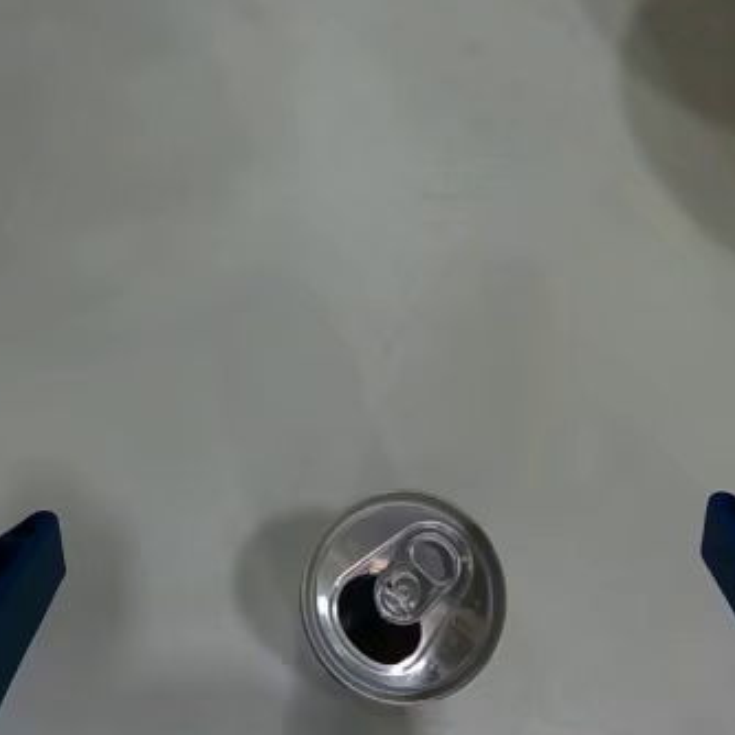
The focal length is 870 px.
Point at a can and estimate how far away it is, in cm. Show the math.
Position in the image: (388, 597)
Endpoints: (403, 491), (403, 703)
Apparent size = 703 - 491 = 212 px
True size ≈ 5.1 cm
Depth = focal length * true size / apparent size = 870 * 5.1 / 212 = 20.9 cm
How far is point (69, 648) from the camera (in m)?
0.293
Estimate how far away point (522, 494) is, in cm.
33.3
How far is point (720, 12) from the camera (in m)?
0.458
